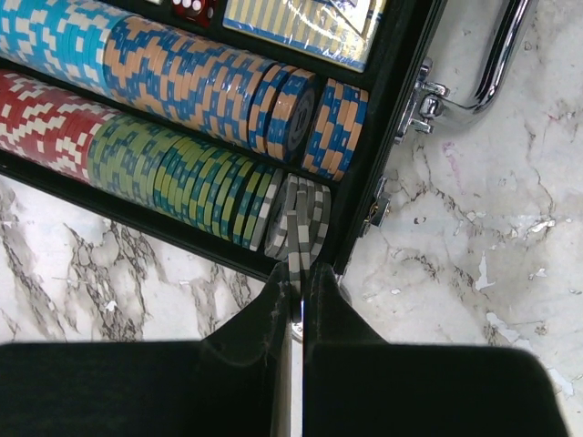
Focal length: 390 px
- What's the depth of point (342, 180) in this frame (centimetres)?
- 15.9 centimetres.
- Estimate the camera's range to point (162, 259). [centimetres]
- 24.2 centimetres.
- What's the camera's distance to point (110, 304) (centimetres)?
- 26.1 centimetres.
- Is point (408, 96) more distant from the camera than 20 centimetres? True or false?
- False.
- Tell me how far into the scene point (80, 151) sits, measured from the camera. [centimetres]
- 18.3 centimetres.
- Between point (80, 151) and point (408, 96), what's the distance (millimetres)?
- 144 millimetres.
